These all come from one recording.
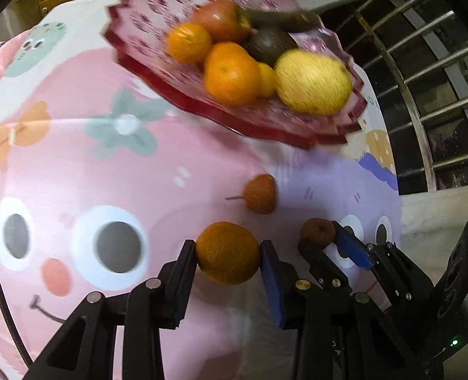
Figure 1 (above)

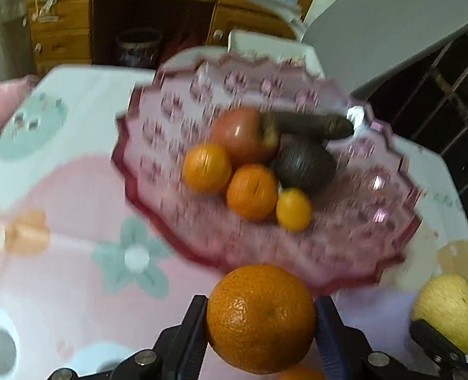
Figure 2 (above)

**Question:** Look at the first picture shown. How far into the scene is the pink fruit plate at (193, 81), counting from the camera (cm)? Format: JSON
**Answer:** {"result_cm": 15.9}

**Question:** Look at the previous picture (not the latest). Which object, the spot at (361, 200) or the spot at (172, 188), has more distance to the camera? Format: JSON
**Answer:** {"result": "spot at (361, 200)"}

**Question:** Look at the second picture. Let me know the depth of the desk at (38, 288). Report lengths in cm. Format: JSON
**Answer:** {"result_cm": 18.7}

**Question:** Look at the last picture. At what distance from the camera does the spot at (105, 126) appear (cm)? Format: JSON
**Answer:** {"result_cm": 30.0}

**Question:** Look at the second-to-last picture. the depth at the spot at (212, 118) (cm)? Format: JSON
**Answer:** {"result_cm": 10.5}

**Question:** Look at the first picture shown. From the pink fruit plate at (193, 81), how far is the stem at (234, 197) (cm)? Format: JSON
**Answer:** {"result_cm": 11.1}

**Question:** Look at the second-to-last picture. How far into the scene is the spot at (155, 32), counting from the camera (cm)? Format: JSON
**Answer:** {"result_cm": 14.1}

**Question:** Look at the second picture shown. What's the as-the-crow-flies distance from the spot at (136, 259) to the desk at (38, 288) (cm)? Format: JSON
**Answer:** {"result_cm": 9.0}

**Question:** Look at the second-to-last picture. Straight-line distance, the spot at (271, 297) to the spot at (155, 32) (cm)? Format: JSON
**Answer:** {"result_cm": 22.8}

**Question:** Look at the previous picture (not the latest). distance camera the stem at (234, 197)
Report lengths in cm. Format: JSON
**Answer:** {"result_cm": 17.5}

